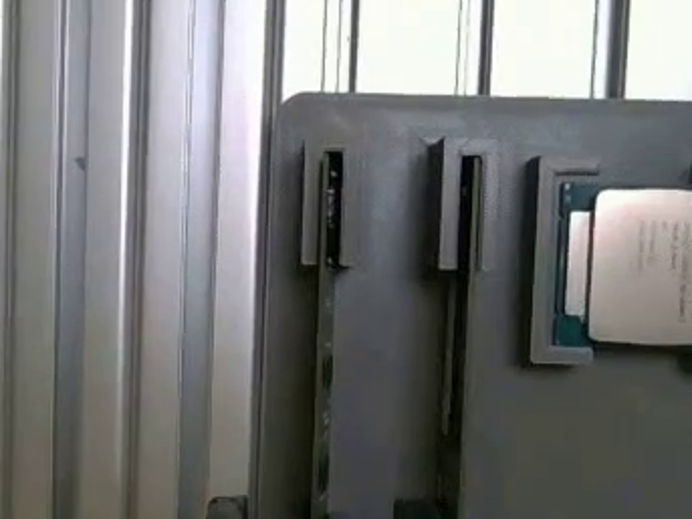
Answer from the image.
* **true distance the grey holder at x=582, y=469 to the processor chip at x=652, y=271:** 61 mm
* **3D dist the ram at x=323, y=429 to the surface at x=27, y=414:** 95 mm
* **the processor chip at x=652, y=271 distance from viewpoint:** 226 mm
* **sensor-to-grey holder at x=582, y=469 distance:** 239 mm
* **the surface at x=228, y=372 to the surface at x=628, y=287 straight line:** 117 mm
